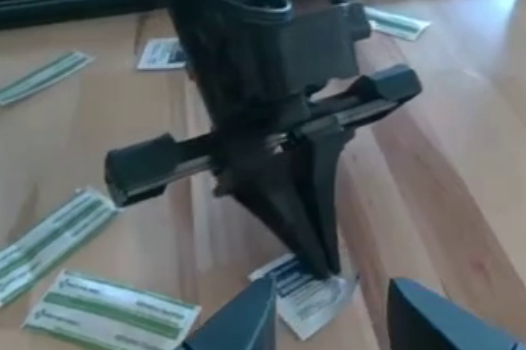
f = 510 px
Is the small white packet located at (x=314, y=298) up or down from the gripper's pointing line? down
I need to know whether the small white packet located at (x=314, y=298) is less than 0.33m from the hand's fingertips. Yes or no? yes
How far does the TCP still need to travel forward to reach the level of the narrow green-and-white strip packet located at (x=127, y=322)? 0.138m
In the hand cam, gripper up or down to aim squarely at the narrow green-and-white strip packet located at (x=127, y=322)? down
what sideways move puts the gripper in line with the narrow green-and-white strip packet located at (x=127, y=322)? left 0.098m
